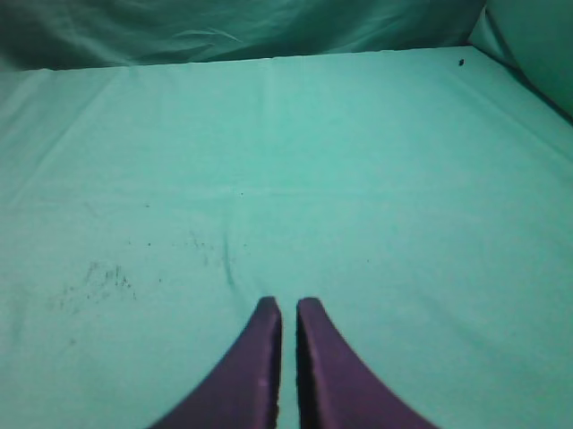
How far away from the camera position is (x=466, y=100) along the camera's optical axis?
20.28 inches

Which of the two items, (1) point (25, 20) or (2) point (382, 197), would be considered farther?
(1) point (25, 20)

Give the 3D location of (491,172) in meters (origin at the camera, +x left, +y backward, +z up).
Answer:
(-0.183, -0.399, 0.024)

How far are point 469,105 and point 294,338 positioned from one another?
1.205ft

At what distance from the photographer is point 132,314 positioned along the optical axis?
0.295m

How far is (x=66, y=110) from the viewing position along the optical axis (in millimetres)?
563

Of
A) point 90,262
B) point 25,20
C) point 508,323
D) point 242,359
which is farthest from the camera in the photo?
point 25,20

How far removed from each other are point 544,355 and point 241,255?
0.204m

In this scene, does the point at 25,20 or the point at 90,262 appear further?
the point at 25,20

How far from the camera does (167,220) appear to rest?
37.1 cm

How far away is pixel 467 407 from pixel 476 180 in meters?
0.214

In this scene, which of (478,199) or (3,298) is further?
(478,199)

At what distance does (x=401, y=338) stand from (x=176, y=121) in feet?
1.195

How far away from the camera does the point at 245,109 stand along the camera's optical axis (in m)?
0.530

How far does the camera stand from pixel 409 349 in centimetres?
26.0

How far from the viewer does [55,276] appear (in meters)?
0.328

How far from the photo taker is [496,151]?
0.426m

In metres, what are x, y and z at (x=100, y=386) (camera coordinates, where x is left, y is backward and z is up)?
(0.108, -0.255, -0.108)

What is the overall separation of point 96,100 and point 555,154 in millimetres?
535

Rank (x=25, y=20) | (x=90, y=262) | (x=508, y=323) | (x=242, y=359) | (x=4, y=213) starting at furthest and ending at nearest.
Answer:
(x=25, y=20) > (x=4, y=213) > (x=90, y=262) > (x=508, y=323) > (x=242, y=359)

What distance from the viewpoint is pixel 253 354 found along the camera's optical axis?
0.085 metres

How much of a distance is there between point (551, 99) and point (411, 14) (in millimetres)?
251

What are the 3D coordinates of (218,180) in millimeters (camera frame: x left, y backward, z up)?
(67, -414, 17)
